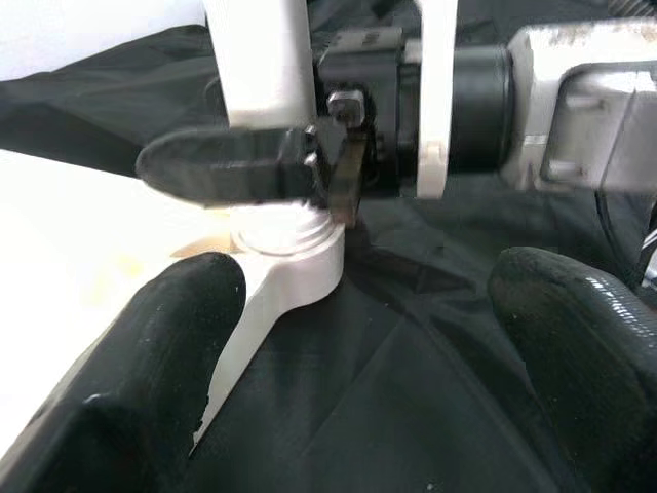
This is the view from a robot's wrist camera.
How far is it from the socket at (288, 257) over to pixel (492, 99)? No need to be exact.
0.10 m

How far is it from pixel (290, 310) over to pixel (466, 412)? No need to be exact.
0.09 m

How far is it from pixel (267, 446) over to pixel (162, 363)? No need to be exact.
0.12 m

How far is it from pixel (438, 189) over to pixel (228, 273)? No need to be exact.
0.08 m

